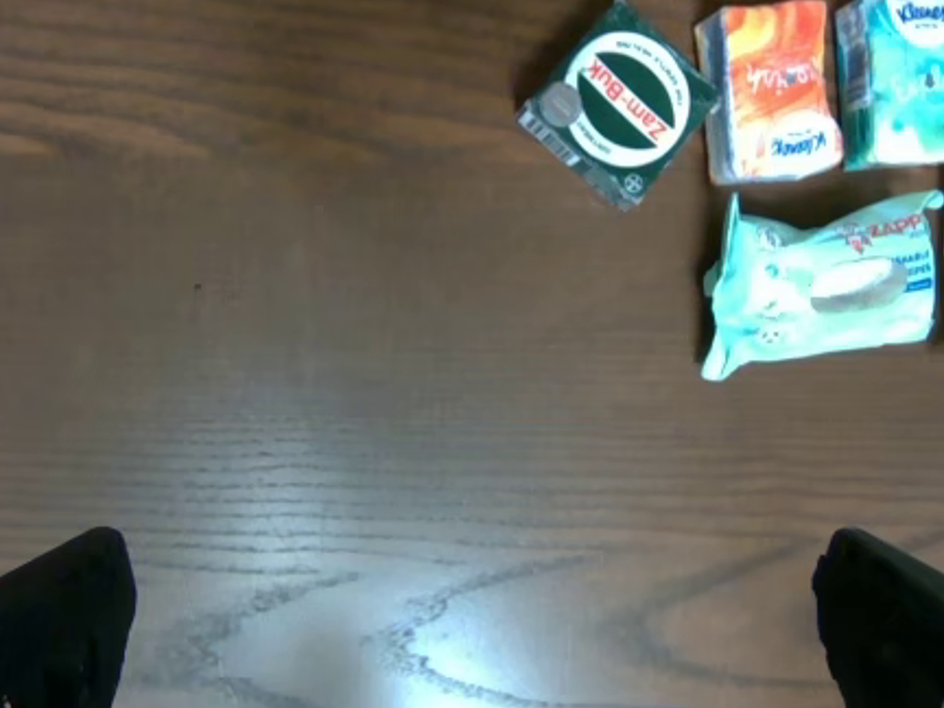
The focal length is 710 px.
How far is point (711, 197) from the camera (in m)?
0.33
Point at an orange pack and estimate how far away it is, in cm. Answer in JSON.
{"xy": [761, 44], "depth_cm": 29.8}
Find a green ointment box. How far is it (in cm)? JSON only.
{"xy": [617, 112], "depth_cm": 29.5}
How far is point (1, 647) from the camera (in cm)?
7.4
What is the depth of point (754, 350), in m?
0.32
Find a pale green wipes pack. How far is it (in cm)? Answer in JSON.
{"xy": [824, 289], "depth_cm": 30.1}
